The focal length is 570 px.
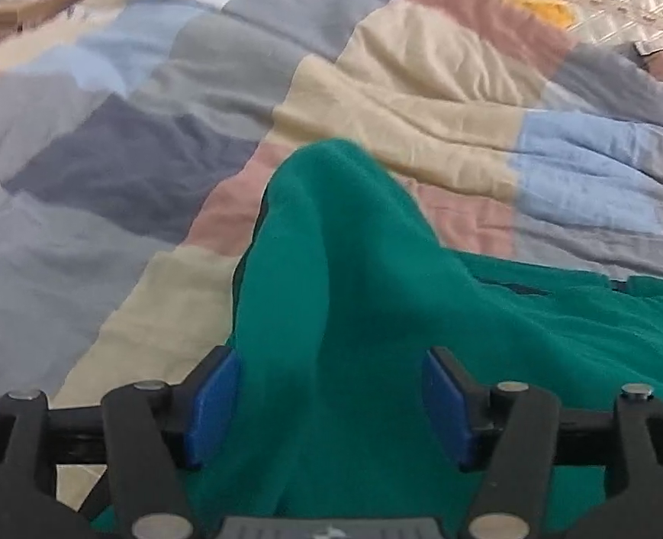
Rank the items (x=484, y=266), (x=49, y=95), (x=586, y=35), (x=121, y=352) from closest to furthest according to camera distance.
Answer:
1. (x=121, y=352)
2. (x=484, y=266)
3. (x=49, y=95)
4. (x=586, y=35)

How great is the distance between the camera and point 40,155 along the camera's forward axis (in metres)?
0.440

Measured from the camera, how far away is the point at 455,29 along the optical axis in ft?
2.291

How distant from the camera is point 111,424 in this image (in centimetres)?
8.9

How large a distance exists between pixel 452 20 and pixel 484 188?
1.042 feet

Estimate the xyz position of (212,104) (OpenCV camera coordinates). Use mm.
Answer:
(-123, -169, 563)

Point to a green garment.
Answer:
(601, 328)

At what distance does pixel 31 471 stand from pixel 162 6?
750 millimetres

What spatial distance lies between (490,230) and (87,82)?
44.3 centimetres

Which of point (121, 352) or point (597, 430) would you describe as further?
point (121, 352)

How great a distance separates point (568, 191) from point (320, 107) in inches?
10.21

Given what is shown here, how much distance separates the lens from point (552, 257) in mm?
456

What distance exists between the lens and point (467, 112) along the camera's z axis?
614mm

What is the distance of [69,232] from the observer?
0.374m

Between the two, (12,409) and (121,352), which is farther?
(121,352)

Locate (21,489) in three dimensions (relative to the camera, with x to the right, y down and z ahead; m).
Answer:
(-0.041, 0.030, 0.064)

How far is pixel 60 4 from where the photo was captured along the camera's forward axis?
85.1 centimetres

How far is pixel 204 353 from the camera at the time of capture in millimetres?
318
